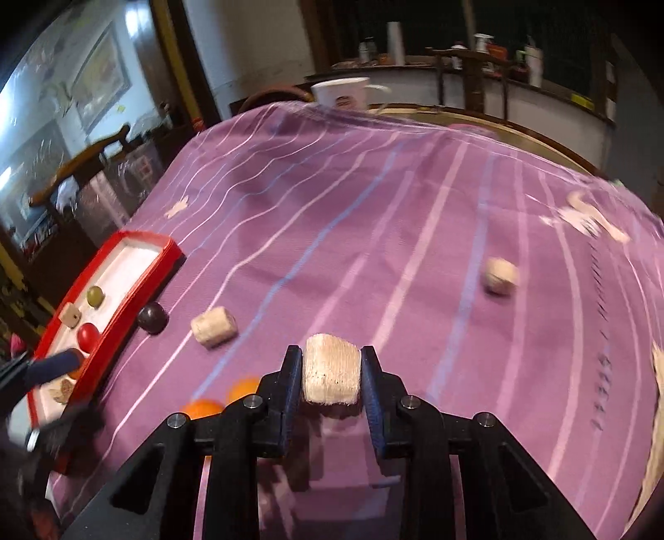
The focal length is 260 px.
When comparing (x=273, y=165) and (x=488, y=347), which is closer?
(x=488, y=347)

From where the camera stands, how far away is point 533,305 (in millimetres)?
136

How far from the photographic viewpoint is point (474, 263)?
0.557 ft

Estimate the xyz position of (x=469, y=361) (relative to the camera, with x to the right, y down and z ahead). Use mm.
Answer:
(82, 43, 127)

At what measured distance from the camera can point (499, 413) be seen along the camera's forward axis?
0.103 meters

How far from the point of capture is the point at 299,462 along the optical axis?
0.110m

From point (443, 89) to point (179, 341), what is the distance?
143.5 centimetres

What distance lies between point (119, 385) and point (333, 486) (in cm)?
19.4

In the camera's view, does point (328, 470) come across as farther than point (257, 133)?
No

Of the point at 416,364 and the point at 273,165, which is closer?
the point at 416,364

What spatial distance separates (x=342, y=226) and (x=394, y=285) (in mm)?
79

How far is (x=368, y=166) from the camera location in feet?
0.948

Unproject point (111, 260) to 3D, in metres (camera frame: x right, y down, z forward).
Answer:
(-0.341, -0.041, 0.294)

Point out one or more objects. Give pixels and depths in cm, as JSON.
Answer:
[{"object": "dark fruit", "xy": [153, 318], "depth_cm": 18.0}]

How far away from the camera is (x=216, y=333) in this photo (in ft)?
0.514

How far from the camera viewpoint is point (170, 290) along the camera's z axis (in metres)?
0.215

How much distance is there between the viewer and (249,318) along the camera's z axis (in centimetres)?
17.6

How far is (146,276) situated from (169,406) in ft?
0.405
